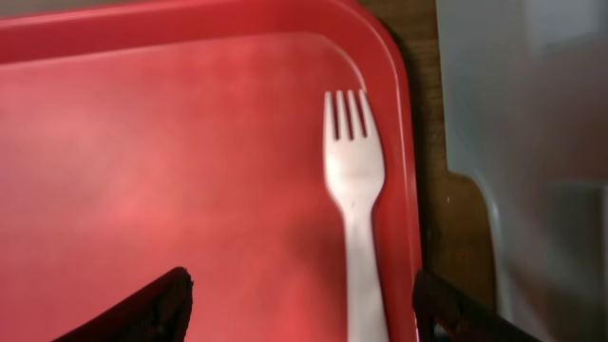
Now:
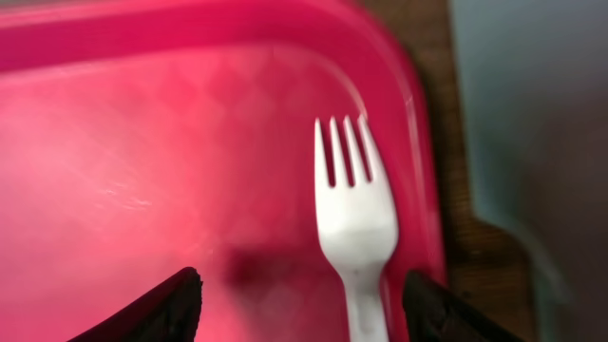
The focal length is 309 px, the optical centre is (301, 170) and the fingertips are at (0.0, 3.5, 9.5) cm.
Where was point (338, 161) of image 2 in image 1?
[343, 122]
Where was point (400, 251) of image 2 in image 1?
[387, 191]
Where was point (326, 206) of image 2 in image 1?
[332, 154]
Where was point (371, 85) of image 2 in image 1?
[370, 66]
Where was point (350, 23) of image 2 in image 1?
[354, 17]
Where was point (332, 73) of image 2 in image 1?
[340, 55]
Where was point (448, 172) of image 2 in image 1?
[428, 136]
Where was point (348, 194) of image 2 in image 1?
[349, 144]
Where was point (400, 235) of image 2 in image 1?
[386, 176]
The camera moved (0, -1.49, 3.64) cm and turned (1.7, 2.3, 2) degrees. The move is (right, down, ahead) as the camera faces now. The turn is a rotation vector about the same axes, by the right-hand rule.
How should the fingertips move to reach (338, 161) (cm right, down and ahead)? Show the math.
Same point in image 1: (343, 122)
Lens distortion: small
With the camera's turn undone = (343, 122) rotated by (-1.7, -2.3, -2) degrees = (329, 130)
Shift in y = 130 - 161 = -31 px
Pixels from centre = 130 - 170 = -40 px
Depth = (focal length * move down - pixels from centre * move ahead) / shift = (309 * (-1.49) - (-40) * 3.64) / (-31) = (-460.41 - (-145.6)) / (-31) = -314.81 / (-31) = 10.2 cm
Right of the camera = (x - centre x) * depth / focal length = (338 - 301) * 10.2 / 309 = 1.2 cm
Down from the camera = (y - centre y) * depth / focal length = (161 - 170) * 10.2 / 309 = -0.3 cm
From the fingertips = (right, down, depth) - fingertips = (1.2, -0.3, 10.2) - (0.0, 3.5, 9.5) = (1.2, -3.8, 0.7) cm
Is that point where the fingertips would close? no
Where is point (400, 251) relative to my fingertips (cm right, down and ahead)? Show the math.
Same point in image 1: (387, 191)
Lens distortion: small
With the camera's turn undone = (387, 191) rotated by (-1.7, -2.3, -2) degrees = (375, 197)
Shift in y = 197 - 251 = -54 px
Pixels from centre = 197 - 170 = 27 px
Depth = (focal length * move down - pixels from centre * move ahead) / shift = (309 * (-1.49) - 27 * 3.64) / (-54) = (-460.41 - 98.28) / (-54) = -558.69 / (-54) = 10.3 cm
Right of the camera = (x - centre x) * depth / focal length = (400 - 301) * 10.3 / 309 = 3.3 cm
Down from the camera = (y - centre y) * depth / focal length = (251 - 170) * 10.3 / 309 = 2.7 cm
From the fingertips = (right, down, depth) - fingertips = (3.3, 2.7, 10.3) - (0.0, 3.5, 9.5) = (3.3, -0.8, 0.8) cm
Is that point where the fingertips would close? maybe
